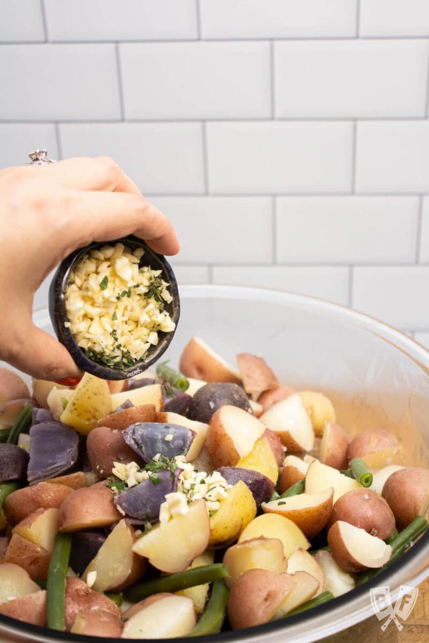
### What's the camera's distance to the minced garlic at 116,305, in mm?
447 mm from the camera.

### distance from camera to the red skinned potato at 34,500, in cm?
Maybe 46.2 cm.

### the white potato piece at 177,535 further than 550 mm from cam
No.

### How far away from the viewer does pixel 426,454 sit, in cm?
51.1 cm.

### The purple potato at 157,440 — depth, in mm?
About 464 mm from the camera.

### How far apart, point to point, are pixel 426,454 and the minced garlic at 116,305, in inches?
Estimated: 7.9 in.

